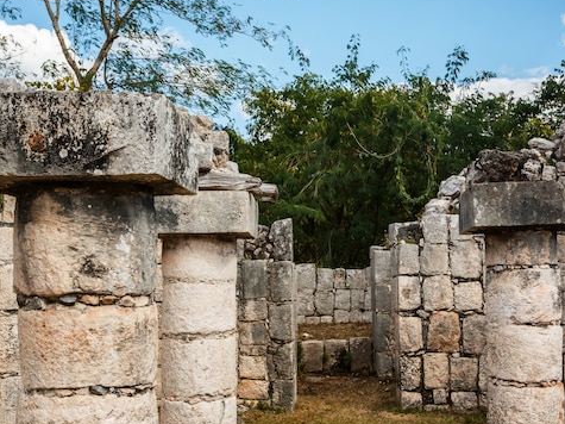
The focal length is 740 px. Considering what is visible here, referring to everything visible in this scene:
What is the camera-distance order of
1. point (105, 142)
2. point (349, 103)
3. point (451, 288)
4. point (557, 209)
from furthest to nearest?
point (349, 103)
point (451, 288)
point (557, 209)
point (105, 142)

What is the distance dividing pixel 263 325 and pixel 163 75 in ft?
28.9

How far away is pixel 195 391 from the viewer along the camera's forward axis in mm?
6729

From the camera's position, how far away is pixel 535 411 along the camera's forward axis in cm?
671

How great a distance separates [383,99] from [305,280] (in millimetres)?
6238

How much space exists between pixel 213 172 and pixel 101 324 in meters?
3.19

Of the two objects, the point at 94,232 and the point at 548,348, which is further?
the point at 548,348

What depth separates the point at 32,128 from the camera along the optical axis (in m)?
3.28

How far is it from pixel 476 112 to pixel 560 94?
4323 millimetres

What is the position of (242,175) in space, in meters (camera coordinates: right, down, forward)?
(-0.36, -0.32, 6.54)

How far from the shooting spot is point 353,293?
60.5ft

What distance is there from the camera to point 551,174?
9.77 metres

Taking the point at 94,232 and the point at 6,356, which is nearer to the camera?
the point at 94,232

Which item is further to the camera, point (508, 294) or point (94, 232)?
point (508, 294)

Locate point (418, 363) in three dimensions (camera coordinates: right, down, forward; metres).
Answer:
(1.91, 2.14, 10.43)

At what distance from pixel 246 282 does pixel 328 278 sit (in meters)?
7.93

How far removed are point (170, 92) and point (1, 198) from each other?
1051 centimetres

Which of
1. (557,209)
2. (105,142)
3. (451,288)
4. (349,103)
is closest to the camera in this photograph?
(105,142)

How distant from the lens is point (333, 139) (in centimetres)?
2071

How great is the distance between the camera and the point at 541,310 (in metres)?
6.80

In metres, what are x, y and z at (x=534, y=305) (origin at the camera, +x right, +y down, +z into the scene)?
(2.33, 0.86, 6.80)

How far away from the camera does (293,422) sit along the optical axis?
9.87 metres

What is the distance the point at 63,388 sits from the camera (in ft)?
11.6
